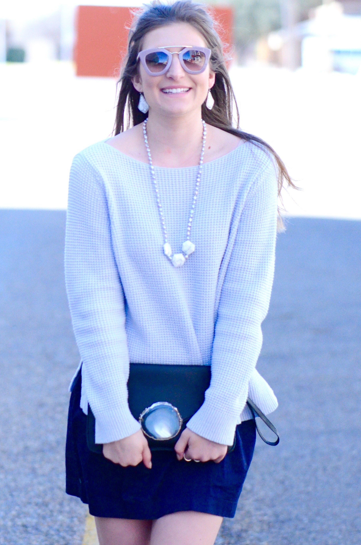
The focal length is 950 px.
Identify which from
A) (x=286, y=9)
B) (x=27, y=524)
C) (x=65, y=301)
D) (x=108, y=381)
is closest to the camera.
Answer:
(x=108, y=381)

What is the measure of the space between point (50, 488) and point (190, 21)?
2277 millimetres

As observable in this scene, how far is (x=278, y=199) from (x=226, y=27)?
894 millimetres

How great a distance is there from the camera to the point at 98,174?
2.15m

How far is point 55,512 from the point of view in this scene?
3.69 meters

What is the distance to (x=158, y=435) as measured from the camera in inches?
82.3

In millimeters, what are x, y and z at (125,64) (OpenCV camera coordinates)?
(-137, -520, 2375)

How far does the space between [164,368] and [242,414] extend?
0.81 feet

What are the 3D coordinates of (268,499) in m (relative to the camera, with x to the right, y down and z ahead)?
(0.36, 0.93, 3.87)

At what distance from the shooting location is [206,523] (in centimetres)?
210

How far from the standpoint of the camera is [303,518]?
369 cm

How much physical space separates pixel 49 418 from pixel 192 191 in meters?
2.79

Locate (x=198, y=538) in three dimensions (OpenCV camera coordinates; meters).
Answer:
(0.04, 0.59, 2.08)

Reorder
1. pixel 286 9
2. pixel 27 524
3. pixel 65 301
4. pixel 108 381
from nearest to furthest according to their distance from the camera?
pixel 108 381
pixel 27 524
pixel 65 301
pixel 286 9

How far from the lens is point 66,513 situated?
369cm

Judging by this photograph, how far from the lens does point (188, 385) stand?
214 cm

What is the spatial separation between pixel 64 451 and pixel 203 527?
227 centimetres

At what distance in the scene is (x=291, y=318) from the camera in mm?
6762

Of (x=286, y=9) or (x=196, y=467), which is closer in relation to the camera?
(x=196, y=467)

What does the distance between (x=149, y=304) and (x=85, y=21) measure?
2.00 m

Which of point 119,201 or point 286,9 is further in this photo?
point 286,9

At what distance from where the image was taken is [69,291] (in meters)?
2.17

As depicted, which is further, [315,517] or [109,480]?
[315,517]
